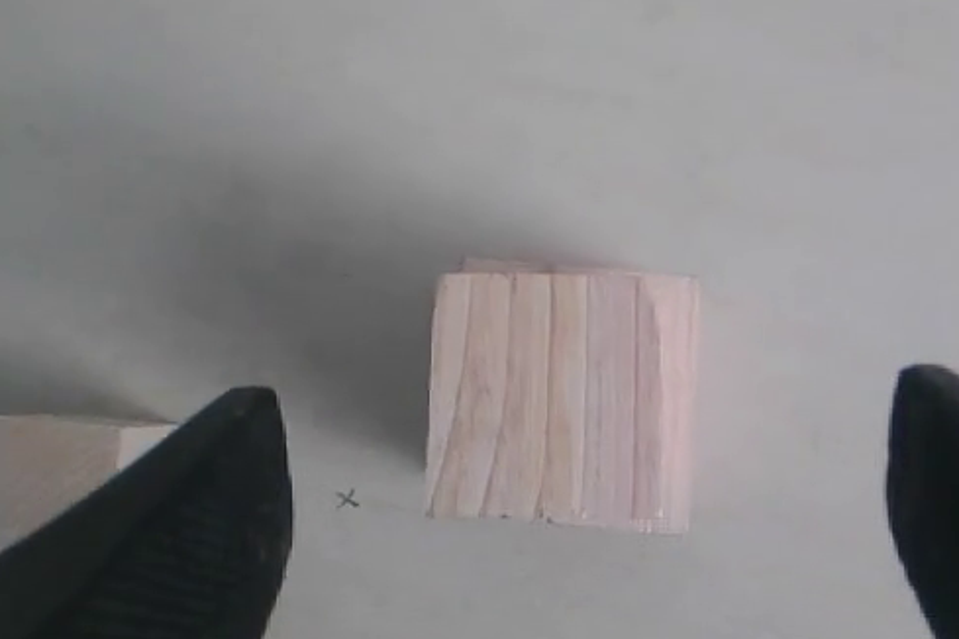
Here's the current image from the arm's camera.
(1) Determine whether the gripper is lined up with the wooden cube at (563, 369) to a tolerance of 30 millimeters. Yes or no?
Solution: No
